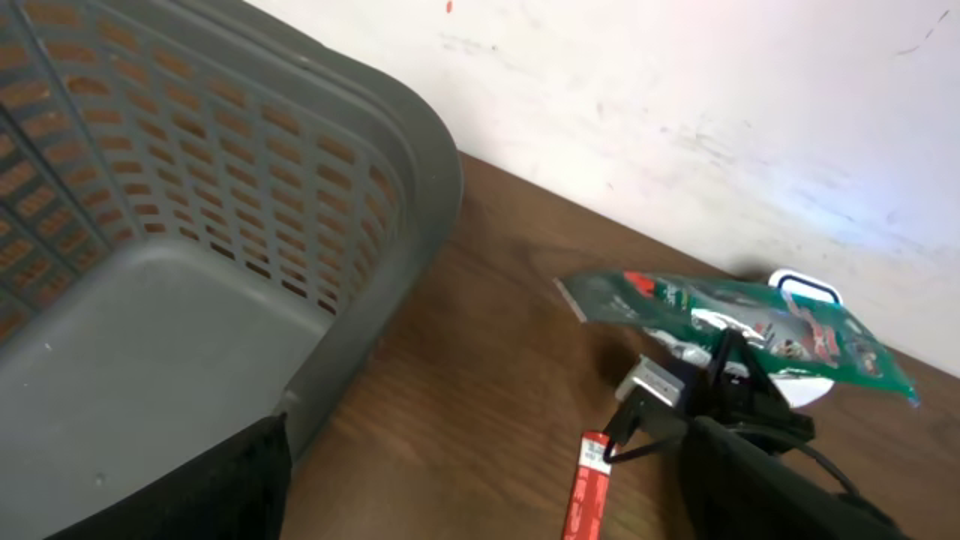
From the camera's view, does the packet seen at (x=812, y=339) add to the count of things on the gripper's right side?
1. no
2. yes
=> 2
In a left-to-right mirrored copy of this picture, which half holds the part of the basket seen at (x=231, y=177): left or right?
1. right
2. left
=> 1
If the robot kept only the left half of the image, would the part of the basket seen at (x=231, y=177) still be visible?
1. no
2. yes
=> 2
